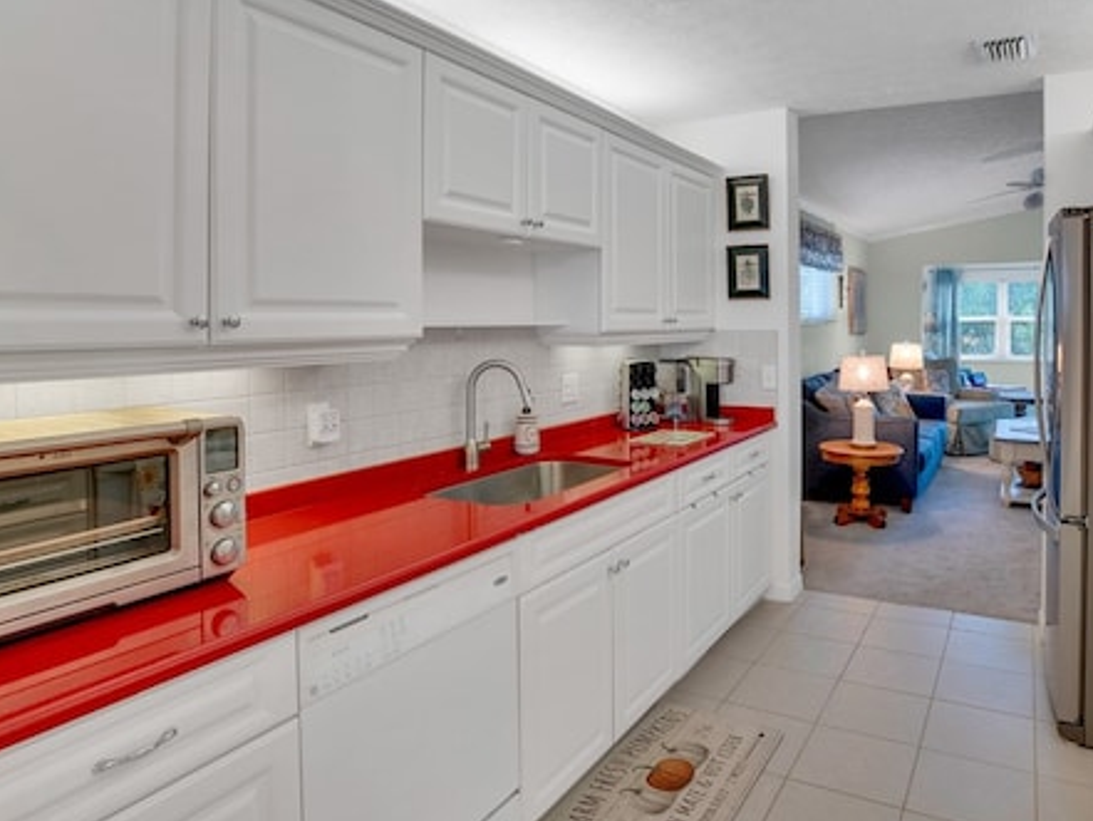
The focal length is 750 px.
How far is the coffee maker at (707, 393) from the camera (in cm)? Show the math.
Opposite edges: (709, 355), (710, 421)
Real size ≈ 32.7 cm
Size in pixels = √((710 − 709)² + (421 − 355)²) = 66 px
Distance from the camera = focal length × real size / size in pixels = 750 × 32.7 / 66 = 371.6 cm
